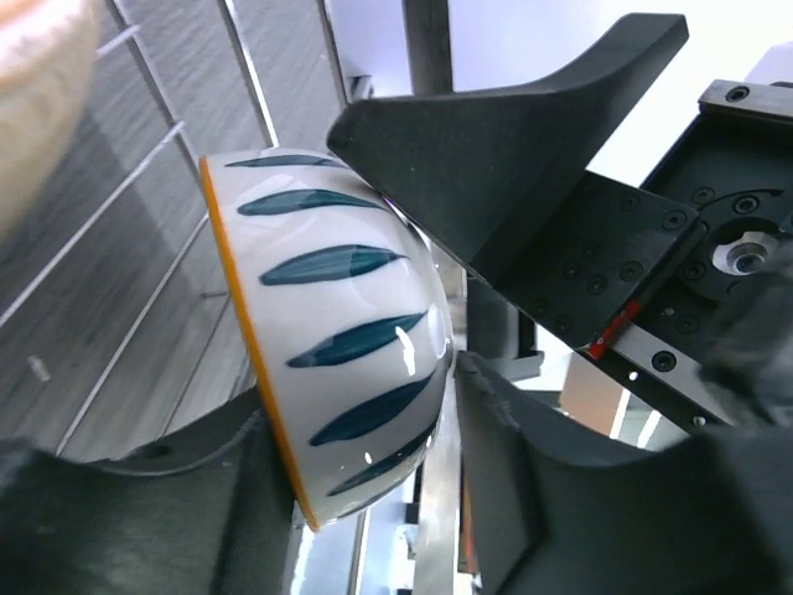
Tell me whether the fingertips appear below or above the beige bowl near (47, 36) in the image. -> The fingertips appear below the beige bowl near (47, 36) in the image.
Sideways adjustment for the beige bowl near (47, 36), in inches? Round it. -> 4 in left, roughly.
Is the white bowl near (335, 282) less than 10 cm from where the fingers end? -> Yes
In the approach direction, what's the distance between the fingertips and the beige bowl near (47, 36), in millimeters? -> Around 65 mm to go.
